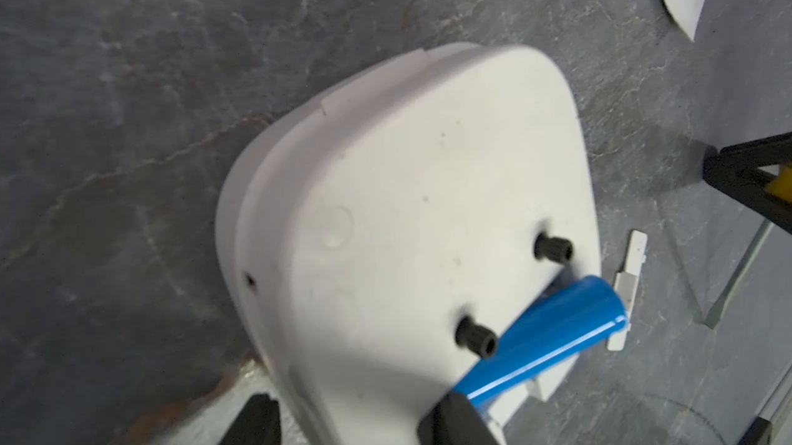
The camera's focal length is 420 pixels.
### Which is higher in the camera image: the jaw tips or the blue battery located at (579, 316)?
In the camera image, the blue battery located at (579, 316) appears higher than the jaw tips.

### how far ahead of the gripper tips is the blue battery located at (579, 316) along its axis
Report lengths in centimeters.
That'd be 1.3cm.

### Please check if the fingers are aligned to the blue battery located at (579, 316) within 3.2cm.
no

